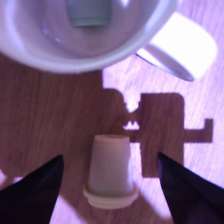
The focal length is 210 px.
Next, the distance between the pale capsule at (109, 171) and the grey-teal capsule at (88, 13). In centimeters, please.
Approximately 9.7 centimetres
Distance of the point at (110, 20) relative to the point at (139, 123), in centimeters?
Approximately 7.3 centimetres
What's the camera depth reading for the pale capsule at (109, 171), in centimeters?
Approximately 13.3 centimetres
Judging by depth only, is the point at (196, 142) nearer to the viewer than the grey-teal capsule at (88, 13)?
No
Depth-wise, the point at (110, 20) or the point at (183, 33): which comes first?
The point at (183, 33)
